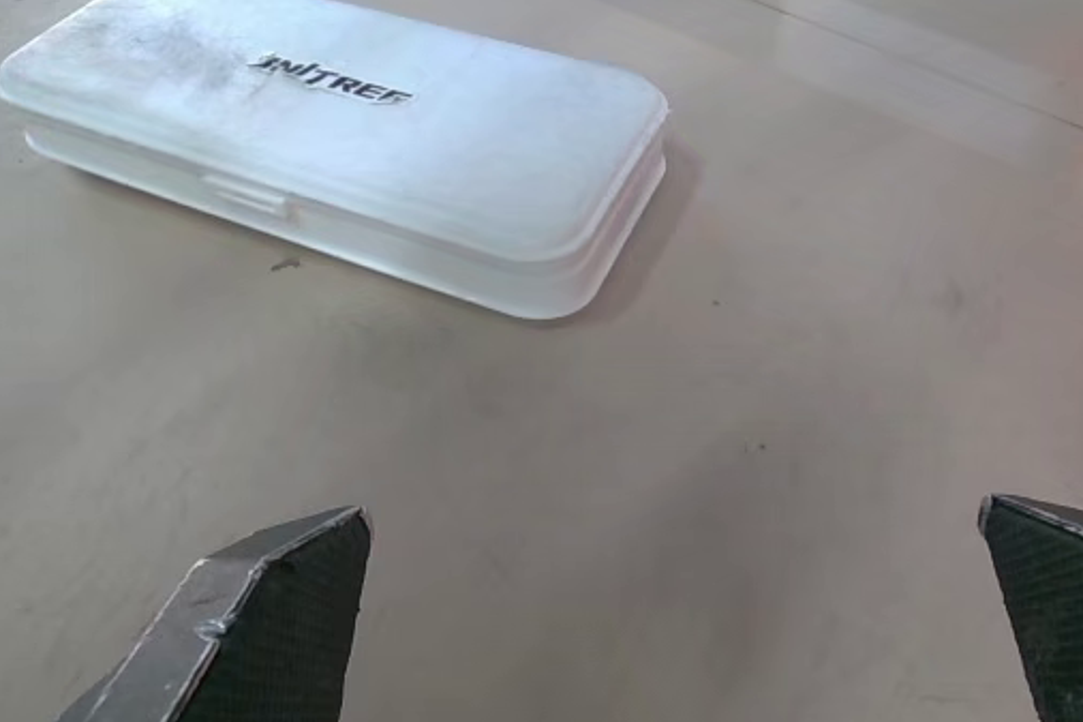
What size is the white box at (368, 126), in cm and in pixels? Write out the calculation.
Real span: about 15.6 cm
Opposite edges: (58, 25), (638, 215)
Apparent span = sqrt((638 - 58)^2 + (215 - 25)^2) = 610 px
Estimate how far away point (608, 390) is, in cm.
18.2
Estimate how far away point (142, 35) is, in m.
0.213
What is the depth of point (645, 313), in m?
0.195
